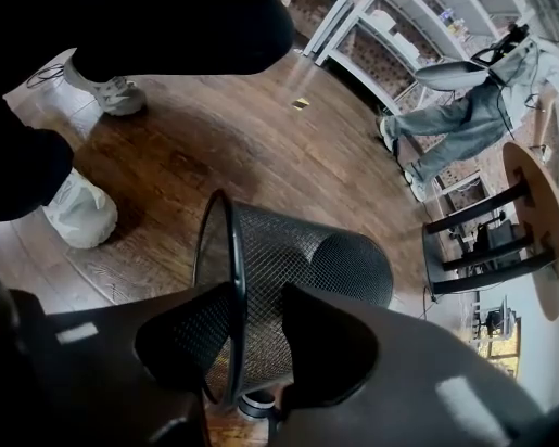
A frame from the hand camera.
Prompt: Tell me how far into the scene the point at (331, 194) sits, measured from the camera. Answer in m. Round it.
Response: 0.50 meters

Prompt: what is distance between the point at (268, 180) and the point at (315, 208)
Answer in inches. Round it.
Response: 6 inches

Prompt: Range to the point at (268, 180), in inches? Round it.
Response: 16 inches

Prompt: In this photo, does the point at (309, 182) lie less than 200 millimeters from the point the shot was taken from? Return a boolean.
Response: false

